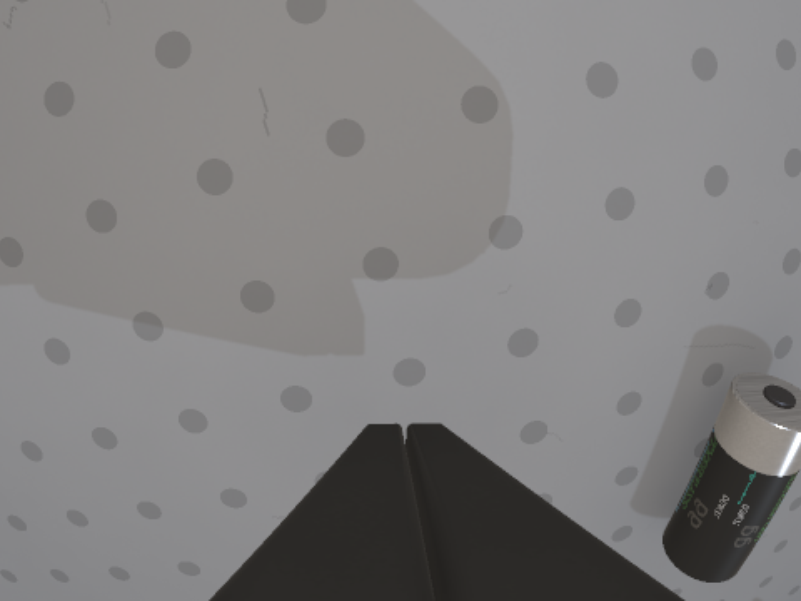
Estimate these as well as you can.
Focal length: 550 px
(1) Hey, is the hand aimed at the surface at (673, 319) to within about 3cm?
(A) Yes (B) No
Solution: B
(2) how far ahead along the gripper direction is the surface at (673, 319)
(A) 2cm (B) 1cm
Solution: A
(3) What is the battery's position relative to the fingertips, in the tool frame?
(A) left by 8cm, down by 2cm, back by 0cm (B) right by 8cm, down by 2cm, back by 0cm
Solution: B
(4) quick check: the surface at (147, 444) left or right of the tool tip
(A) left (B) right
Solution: A
